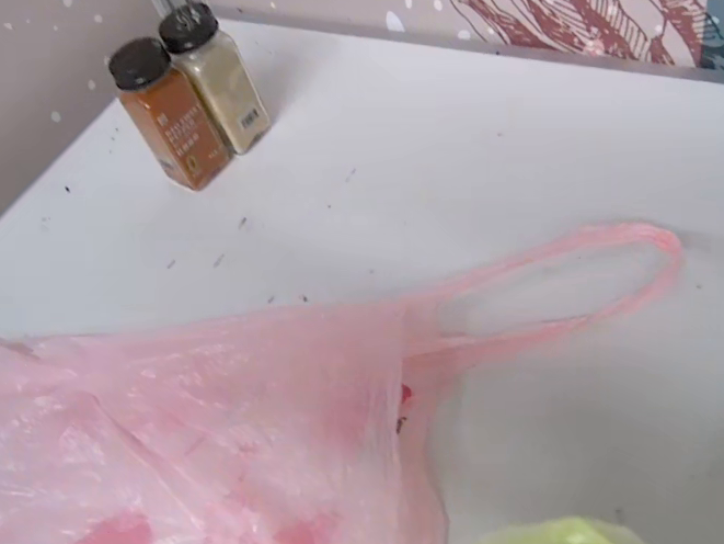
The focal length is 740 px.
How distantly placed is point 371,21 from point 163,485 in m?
0.463

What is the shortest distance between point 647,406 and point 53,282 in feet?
1.465

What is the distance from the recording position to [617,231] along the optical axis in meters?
0.457

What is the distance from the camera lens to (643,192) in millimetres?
476

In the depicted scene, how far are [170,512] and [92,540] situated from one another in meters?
0.048

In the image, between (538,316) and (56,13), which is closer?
(538,316)

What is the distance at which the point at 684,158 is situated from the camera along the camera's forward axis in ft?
1.586

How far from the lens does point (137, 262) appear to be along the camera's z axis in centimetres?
57.7

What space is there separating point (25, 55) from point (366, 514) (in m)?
0.552

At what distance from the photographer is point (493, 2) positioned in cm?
63.5

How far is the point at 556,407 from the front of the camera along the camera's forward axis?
15.80 inches

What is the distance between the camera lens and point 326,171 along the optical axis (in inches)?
22.78

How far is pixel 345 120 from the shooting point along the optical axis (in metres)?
0.611

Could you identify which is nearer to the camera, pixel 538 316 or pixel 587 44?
pixel 538 316

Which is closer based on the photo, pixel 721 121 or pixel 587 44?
pixel 721 121

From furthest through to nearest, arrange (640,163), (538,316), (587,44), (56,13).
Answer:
(56,13), (587,44), (640,163), (538,316)

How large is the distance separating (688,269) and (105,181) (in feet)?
1.563

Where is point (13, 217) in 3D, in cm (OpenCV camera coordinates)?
(-29.8, -4.3, 65.7)

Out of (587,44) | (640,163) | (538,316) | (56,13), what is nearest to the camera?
(538,316)

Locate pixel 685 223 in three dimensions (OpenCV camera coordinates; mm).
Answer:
(204, -28, 452)

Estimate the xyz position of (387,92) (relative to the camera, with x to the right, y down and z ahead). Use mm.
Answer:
(24, -139, 617)

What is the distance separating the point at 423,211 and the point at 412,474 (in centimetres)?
18.8

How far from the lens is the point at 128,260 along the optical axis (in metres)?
0.582
